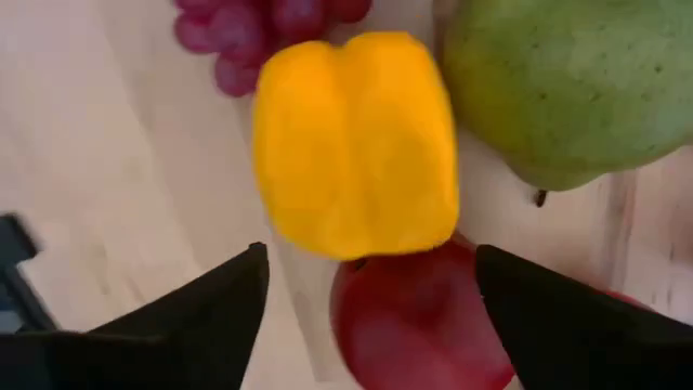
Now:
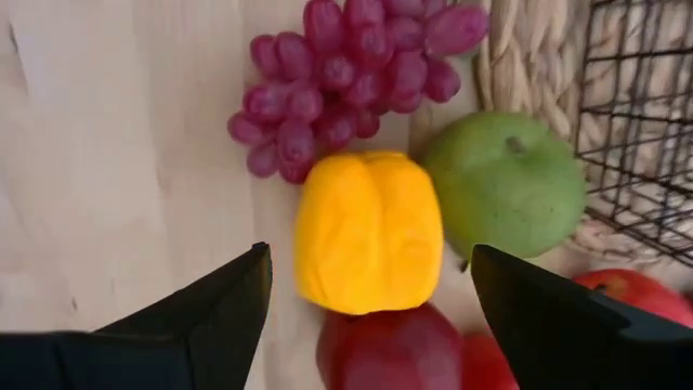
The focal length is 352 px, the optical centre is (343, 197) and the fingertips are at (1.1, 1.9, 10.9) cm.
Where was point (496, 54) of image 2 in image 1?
out of view
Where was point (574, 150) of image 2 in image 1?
out of view
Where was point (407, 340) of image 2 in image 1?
[426, 296]
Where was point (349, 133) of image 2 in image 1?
[309, 10]
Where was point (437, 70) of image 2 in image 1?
out of view
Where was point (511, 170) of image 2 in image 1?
[571, 14]
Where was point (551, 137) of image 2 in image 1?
out of view
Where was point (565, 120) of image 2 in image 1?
out of view
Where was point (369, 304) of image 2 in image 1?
[354, 247]
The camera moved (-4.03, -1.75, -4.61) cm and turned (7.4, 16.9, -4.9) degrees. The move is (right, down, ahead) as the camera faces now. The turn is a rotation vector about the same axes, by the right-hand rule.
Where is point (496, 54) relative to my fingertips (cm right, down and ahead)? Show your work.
Same point in image 1: out of view, so can't triangulate
Estimated depth ≈ 19.2 cm
Right of the camera = (x − centre x) × depth ÷ focal length = (496 − 343) × 19.2 ÷ 352 = 8.3 cm
Down from the camera = (y − centre y) × depth ÷ focal length = (54 − 197) × 19.2 ÷ 352 = -7.8 cm
From the fingertips = (right, down, depth) − fingertips = (8.3, -7.8, 19.2) − (1.1, 1.9, 10.9) = (7.2, -9.7, 8.3) cm
Between the fingers? no
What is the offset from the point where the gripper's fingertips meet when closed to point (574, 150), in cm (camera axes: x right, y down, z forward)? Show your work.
Same point in image 1: out of view, so can't triangulate
Estimated depth ≈ 22.4 cm
Right of the camera ≈ 14.9 cm
Down from the camera ≈ -3.1 cm
From the fingertips = (right, down, depth) − fingertips = (14.9, -3.1, 22.4) − (1.1, 1.9, 10.9) = (13.8, -5.0, 11.5) cm
Between the fingers? no
